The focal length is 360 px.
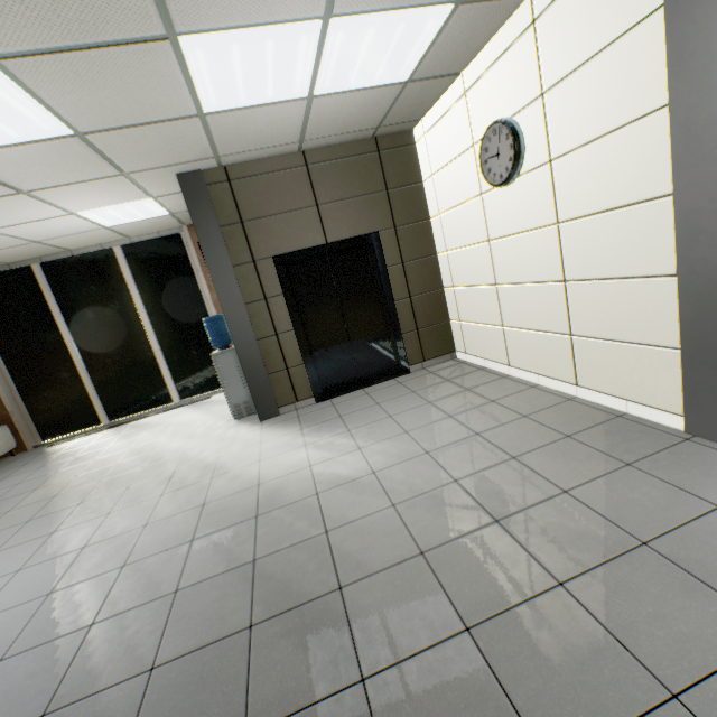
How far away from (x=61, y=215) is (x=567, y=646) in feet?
21.4

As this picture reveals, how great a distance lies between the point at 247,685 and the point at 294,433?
9.15 feet

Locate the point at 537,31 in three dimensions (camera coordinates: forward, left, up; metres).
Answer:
(2.74, -1.36, 2.49)

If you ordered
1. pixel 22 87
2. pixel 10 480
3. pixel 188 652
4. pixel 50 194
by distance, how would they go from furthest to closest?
pixel 10 480 → pixel 50 194 → pixel 22 87 → pixel 188 652

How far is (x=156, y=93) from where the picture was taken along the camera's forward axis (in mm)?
2719

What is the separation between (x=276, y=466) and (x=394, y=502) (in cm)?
149

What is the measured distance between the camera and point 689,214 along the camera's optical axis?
6.96ft

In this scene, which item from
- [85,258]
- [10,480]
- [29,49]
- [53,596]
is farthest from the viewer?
[85,258]

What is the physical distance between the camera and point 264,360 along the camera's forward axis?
493cm

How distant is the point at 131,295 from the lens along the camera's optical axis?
695 cm

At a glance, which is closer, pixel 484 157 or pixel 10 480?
pixel 484 157

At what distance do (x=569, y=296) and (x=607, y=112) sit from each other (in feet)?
4.46

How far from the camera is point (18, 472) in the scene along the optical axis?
5617mm

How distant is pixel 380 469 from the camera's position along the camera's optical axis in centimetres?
306

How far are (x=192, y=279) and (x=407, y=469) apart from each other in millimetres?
6142

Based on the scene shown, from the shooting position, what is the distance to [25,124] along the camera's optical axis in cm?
269

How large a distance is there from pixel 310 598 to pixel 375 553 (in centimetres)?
44

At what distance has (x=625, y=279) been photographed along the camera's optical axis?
264 cm

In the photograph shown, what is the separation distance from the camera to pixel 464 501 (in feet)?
7.95

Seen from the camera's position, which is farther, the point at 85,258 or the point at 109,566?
the point at 85,258

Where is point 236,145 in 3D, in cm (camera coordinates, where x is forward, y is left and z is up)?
(395, 134, 235)

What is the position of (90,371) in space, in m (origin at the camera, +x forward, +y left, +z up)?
(6.99, 5.23, -0.25)

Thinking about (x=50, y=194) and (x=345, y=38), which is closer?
(x=345, y=38)
